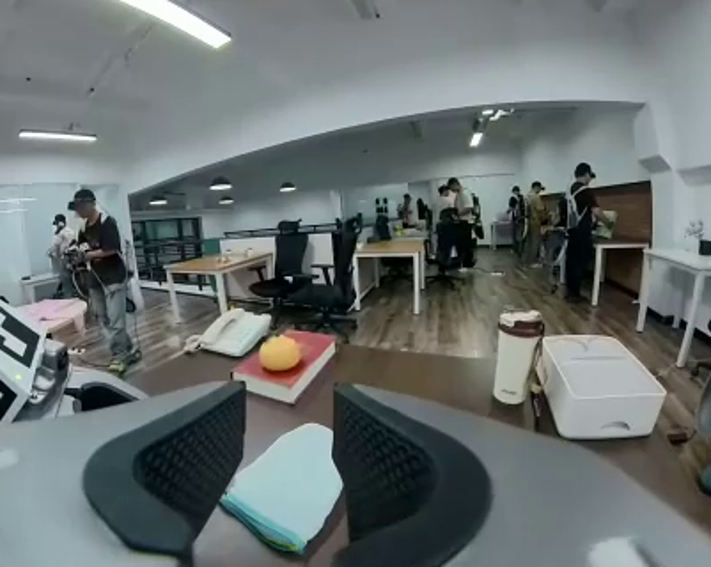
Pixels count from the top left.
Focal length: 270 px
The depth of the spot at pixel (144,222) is 4.5 m.
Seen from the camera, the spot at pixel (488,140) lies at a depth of 5.1 m.
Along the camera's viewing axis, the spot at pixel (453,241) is 3.7 m out.
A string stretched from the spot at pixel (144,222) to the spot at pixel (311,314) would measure 4.6 m.
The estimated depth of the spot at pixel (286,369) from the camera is 0.6 m.
